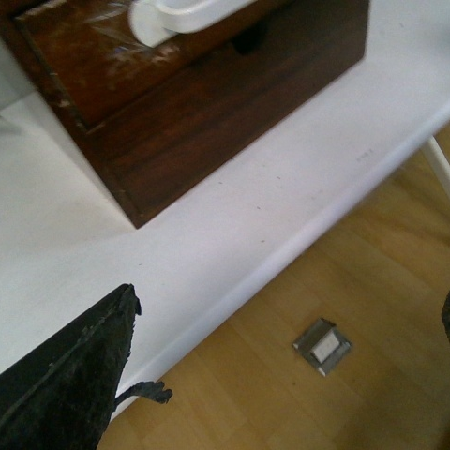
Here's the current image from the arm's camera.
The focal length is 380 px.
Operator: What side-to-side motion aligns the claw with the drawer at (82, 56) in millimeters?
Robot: left by 120 millimetres
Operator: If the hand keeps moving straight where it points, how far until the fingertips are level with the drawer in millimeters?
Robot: 190 millimetres
